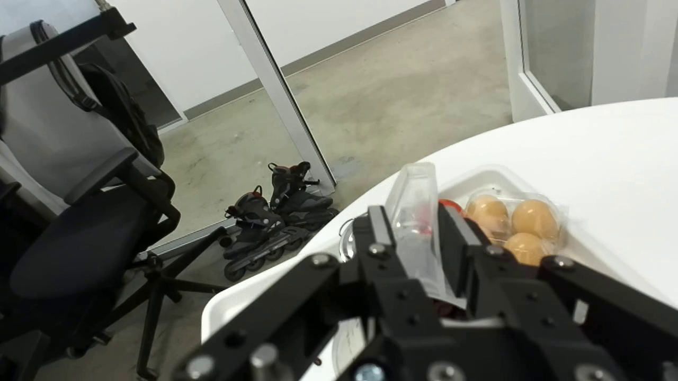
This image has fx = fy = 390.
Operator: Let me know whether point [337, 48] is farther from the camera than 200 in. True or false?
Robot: false
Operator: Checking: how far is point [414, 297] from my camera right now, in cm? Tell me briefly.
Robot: Looking through the camera, point [414, 297] is about 10 cm away.
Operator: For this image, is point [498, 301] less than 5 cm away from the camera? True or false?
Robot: false
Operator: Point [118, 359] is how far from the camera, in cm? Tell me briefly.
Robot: In this image, the depth of point [118, 359] is roughly 166 cm.
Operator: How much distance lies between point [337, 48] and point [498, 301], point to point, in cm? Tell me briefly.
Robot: The 3D distance between point [337, 48] and point [498, 301] comes to 311 cm.
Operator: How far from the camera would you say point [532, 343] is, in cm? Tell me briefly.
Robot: Point [532, 343] sits 8 cm from the camera.
